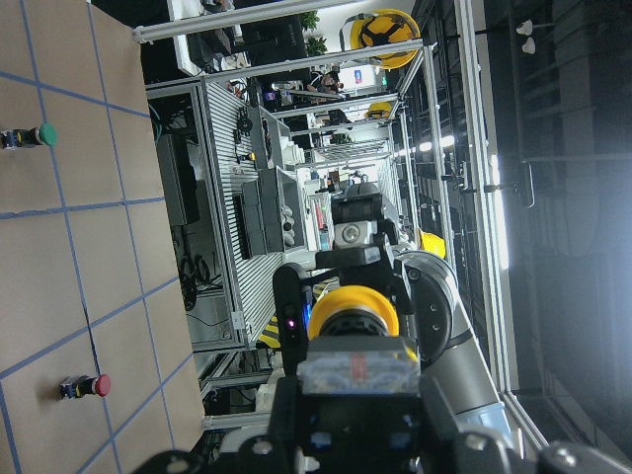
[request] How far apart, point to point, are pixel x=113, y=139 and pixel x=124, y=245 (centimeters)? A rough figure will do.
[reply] approx 24 cm
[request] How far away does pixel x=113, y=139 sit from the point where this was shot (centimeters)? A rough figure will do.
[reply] Roughly 105 cm from the viewpoint.
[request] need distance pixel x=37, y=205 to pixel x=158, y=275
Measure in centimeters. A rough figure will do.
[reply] That's roughly 40 cm.
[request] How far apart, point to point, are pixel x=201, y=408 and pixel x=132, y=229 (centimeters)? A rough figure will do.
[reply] About 53 cm apart.
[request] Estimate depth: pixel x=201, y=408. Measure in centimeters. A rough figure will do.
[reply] Roughly 125 cm from the viewpoint.
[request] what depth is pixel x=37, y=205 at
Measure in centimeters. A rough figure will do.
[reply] 79 cm.
